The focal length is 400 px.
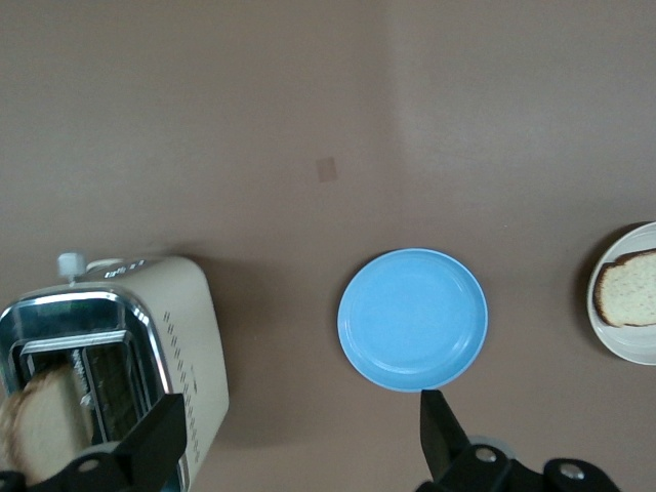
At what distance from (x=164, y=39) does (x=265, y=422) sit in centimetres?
53.1

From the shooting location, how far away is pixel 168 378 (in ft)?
1.237

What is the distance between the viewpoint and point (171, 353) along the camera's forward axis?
38.9 cm

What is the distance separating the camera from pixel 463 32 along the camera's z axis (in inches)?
19.16

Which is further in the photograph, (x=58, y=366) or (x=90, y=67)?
(x=90, y=67)

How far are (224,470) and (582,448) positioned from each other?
528 mm

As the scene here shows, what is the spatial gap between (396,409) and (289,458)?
0.571 feet

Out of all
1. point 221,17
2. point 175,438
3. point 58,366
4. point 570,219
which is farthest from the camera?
point 570,219

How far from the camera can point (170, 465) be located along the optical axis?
134 millimetres

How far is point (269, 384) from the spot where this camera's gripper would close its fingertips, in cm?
42.7

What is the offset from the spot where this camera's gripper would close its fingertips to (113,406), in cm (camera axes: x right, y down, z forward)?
(-20.7, 9.3, 22.8)

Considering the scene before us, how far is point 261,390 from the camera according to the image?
22.23 inches

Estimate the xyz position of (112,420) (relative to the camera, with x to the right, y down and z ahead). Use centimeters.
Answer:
(-21.6, 16.8, 38.8)

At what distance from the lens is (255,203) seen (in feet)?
1.713

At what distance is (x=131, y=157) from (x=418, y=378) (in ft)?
1.587

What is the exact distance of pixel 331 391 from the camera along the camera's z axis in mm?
564

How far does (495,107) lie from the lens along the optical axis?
1.644ft

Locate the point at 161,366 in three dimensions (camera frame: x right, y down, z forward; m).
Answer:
(-0.160, 0.109, 0.372)

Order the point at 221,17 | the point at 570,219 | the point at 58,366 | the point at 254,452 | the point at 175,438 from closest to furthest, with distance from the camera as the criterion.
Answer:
the point at 175,438, the point at 58,366, the point at 221,17, the point at 570,219, the point at 254,452

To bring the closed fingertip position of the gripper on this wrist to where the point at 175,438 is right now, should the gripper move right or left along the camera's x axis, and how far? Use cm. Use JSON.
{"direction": "left", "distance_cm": 4.5}

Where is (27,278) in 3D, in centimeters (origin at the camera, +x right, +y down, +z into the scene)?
(-41.6, 3.8, 53.8)

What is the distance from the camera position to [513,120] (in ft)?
1.653

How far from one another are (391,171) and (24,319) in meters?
0.424

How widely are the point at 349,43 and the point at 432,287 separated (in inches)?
12.96

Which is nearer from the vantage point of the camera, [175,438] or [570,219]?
[175,438]

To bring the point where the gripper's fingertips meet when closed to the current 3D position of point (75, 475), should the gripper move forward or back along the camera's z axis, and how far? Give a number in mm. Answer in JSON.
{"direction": "back", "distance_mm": 65}

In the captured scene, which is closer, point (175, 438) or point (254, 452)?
point (175, 438)
